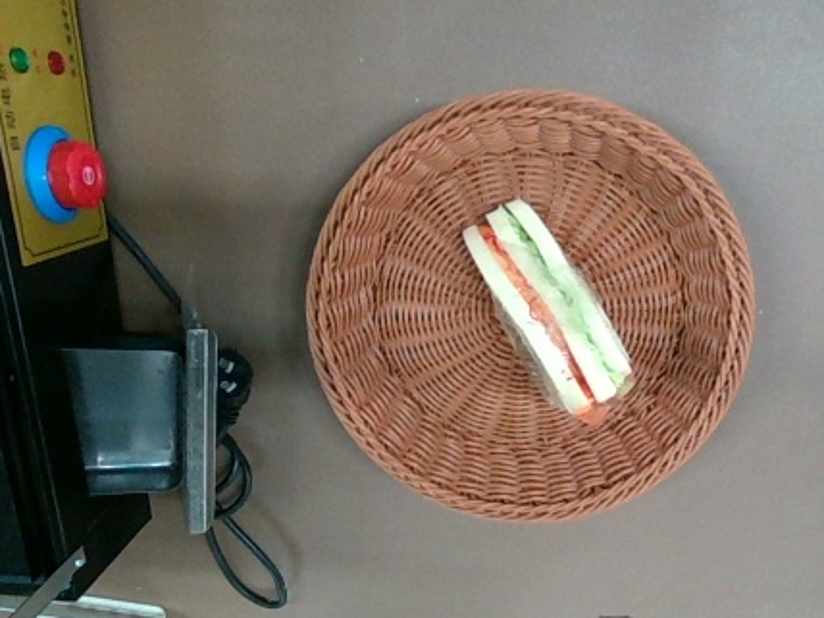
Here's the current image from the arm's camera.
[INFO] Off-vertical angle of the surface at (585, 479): 34 deg
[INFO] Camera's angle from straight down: 18 deg
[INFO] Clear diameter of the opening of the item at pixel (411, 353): 272 mm
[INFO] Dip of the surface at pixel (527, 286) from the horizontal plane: 41 deg
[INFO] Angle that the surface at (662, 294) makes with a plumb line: 84 deg
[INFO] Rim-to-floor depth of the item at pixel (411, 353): 44 mm
